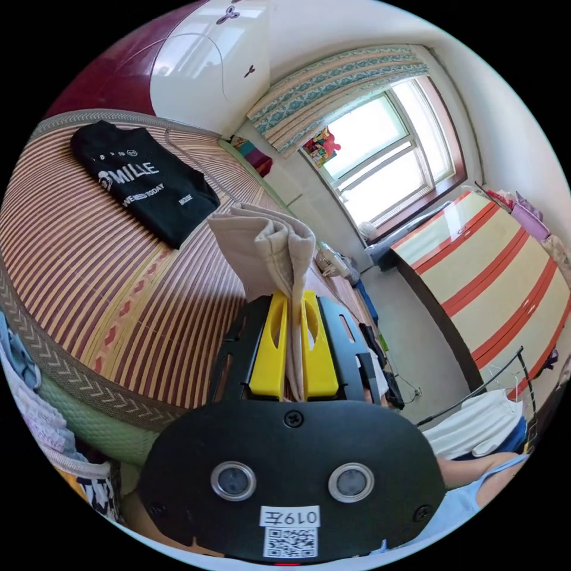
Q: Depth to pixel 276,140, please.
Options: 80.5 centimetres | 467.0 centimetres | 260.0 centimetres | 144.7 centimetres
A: 144.7 centimetres
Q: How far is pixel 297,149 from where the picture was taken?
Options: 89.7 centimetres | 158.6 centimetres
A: 158.6 centimetres
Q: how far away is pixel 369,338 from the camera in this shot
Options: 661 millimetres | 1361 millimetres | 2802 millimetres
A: 1361 millimetres
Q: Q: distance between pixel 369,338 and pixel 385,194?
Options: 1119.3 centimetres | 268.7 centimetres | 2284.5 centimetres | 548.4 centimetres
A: 268.7 centimetres
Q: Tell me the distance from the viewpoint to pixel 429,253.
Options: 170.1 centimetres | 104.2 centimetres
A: 170.1 centimetres
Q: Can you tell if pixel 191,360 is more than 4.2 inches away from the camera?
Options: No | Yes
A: Yes
